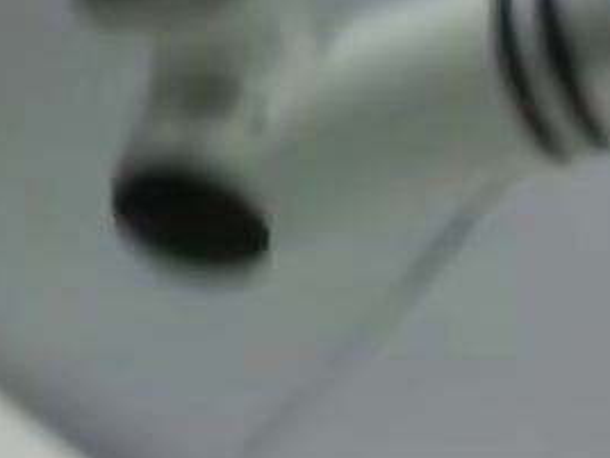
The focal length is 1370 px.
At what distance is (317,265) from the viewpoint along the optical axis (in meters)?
0.651

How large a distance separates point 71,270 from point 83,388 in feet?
0.201

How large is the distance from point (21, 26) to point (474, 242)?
0.232m

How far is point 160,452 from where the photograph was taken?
674 millimetres

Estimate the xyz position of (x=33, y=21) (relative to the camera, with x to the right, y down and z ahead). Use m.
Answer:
(-0.118, -0.090, 0.601)

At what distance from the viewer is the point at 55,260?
64.0 centimetres

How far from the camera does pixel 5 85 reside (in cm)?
60.8

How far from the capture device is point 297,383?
672 mm

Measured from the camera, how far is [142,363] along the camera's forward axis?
65.9 centimetres

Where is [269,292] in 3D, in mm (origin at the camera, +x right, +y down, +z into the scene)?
(-17, 30, 654)

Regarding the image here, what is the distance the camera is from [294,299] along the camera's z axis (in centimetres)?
65.6

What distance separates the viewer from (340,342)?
26.29 inches

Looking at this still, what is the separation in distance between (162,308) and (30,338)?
64mm

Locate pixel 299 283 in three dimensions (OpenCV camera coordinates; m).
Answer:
(-0.003, 0.026, 0.653)

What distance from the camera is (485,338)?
26.47 inches
